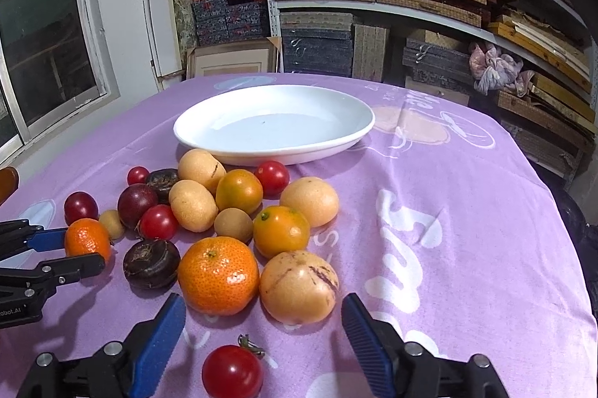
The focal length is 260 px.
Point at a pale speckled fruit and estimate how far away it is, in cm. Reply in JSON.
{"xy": [298, 286], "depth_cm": 13.0}
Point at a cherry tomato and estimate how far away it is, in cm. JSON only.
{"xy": [232, 373], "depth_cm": 10.5}
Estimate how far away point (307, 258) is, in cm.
13.9
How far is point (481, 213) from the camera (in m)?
0.20
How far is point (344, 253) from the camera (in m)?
0.18
